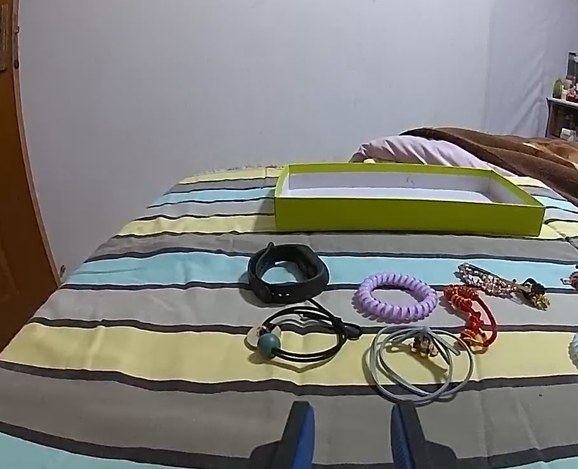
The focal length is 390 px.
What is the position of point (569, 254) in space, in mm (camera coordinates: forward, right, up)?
(311, 271, -8)

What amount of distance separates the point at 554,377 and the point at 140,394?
23.1cm

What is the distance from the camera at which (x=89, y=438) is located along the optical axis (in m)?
0.157

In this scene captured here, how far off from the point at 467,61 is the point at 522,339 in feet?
6.208

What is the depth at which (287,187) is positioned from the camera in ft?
1.621

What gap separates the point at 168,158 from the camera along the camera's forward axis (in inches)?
51.92

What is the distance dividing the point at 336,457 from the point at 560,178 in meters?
0.801

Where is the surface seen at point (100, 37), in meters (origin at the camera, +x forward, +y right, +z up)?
(1.065, -0.634, 0.673)

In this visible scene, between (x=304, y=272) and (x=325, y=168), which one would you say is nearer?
(x=304, y=272)

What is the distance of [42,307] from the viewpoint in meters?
0.276

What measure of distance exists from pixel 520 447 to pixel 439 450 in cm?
9.3

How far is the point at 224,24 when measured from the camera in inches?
48.18

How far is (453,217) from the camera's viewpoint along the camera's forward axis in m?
0.354

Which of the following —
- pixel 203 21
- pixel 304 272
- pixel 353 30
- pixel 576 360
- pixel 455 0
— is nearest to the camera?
pixel 576 360

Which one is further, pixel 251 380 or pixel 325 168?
pixel 325 168

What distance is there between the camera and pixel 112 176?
49.41 inches

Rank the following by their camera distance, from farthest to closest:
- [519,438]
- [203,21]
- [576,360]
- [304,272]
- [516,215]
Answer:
[203,21] → [516,215] → [304,272] → [576,360] → [519,438]

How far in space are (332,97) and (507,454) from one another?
4.943 feet

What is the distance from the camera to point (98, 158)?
1214mm

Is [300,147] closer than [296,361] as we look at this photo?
No

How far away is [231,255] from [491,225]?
252 millimetres

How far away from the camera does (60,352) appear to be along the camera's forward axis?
0.223 meters

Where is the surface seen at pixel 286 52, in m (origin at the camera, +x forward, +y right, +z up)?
(1.348, -0.031, 0.682)
